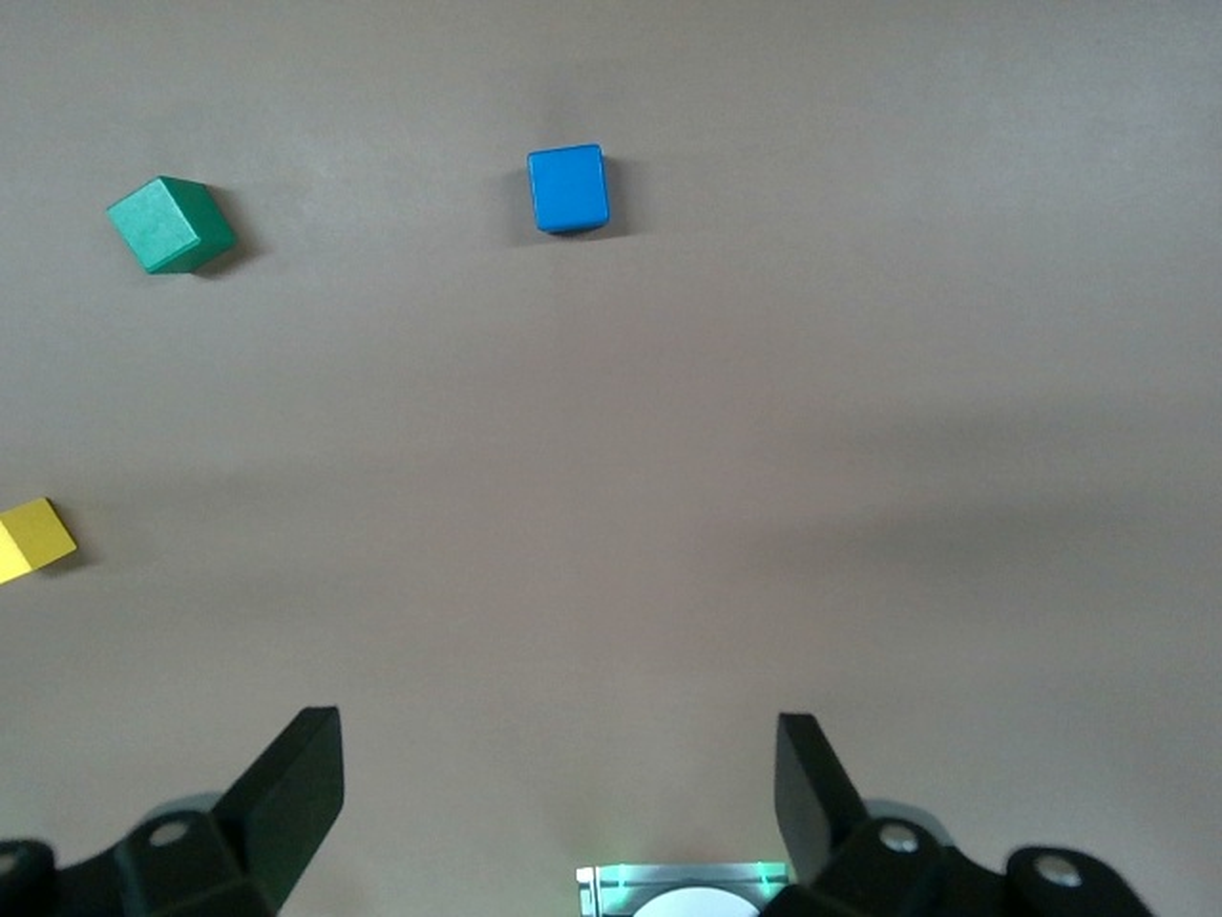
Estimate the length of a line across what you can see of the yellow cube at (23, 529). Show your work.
Real size ≈ 5.1 cm
Endpoints: (15, 508), (39, 567)
Size in pixels = √((39 − 15)² + (567 − 508)²) = 64 px
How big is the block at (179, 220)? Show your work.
Real size ≈ 6.6 cm
Endpoints: (131, 250), (213, 200)
Size in pixels = √((213 − 131)² + (250 − 200)²) = 96 px
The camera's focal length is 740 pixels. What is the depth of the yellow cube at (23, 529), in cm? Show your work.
Depth = focal length × real size / size in pixels = 740 × 5.1 / 64 = 59.0 cm
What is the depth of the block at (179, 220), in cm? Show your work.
Depth = focal length × real size / size in pixels = 740 × 6.6 / 96 = 50.9 cm
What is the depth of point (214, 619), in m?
0.636
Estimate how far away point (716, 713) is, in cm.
64.3
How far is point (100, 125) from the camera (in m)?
0.536
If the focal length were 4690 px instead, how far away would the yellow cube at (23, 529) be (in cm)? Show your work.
Depth = focal length × real size / size in pixels = 4690 × 5.1 / 64 = 373.7 cm
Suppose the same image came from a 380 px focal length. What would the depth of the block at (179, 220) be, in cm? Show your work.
Depth = focal length × real size / size in pixels = 380 × 6.6 / 96 = 26.1 cm
